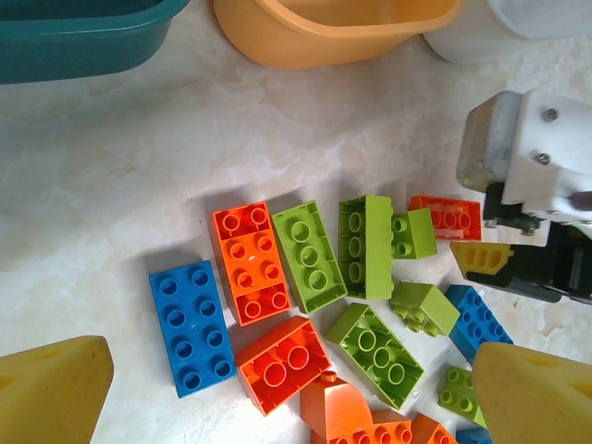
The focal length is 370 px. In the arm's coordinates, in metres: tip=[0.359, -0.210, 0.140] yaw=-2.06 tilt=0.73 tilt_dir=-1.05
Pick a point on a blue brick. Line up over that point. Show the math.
Blue brick: at (190, 314)
Spot straight below the gripper: (204, 318)
Error right in the picture ≈ -0.008 m
Error up in the picture ≈ 0.002 m
Picture right, in the arm's axes = (cos(yaw), sin(yaw)) = (cos(-2.06), sin(-2.06)) = (-0.470, -0.883)
Picture up, in the arm's axes = (-sin(yaw), cos(yaw)) = (0.883, -0.470)
Move = error right × picture right + error up × picture up = -0.008 × (-0.470, -0.883) + 0.002 × (0.883, -0.470) = (0.006, 0.006) m
Target = tip + move = (0.359, -0.210) + (0.006, 0.006) = (0.365, -0.204) m
Distance to move = √(0.006² + 0.006²) = 0.008 m
Lined up already (within 0.02 m)? 0.008 < 0.02, so yes
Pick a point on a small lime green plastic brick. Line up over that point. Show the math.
Small lime green plastic brick: at (420, 304)
Spot straight below the gripper: (204, 318)
Error right in the picture ≈ 0.135 m
Error up in the picture ≈ 0.005 m
Picture right, in the arm's axes = (cos(yaw), sin(yaw)) = (cos(-2.06), sin(-2.06)) = (-0.470, -0.883)
Picture up, in the arm's axes = (-sin(yaw), cos(yaw)) = (0.883, -0.470)
Move = error right × picture right + error up × picture up = 0.135 × (-0.470, -0.883) + 0.005 × (0.883, -0.470) = (-0.059, -0.122) m
Target = tip + move = (0.359, -0.210) + (-0.059, -0.122) = (0.300, -0.332) m
Distance to move = √((-0.059)² + (-0.122)²) = 0.136 m
Lined up already (within 0.02 m)? 0.136 ≥ 0.02, so no
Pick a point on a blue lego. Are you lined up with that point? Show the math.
Blue lego: at (477, 327)
Spot straight below the gripper: (204, 318)
Error right in the picture ≈ 0.200 m
Error up in the picture ≈ -0.014 m
Picture right, in the arm's axes = (cos(yaw), sin(yaw)) = (cos(-2.06), sin(-2.06)) = (-0.470, -0.883)
Picture up, in the arm's axes = (-sin(yaw), cos(yaw)) = (0.883, -0.470)
Move = error right × picture right + error up × picture up = 0.200 × (-0.470, -0.883) + (-0.014) × (0.883, -0.470) = (-0.106, -0.170) m
Target = tip + move = (0.359, -0.210) + (-0.106, -0.170) = (0.253, -0.380) m
Distance to move = √((-0.106)² + (-0.170)²) = 0.200 m
Lined up (within 0.02 m)? 0.200 ≥ 0.02, so no
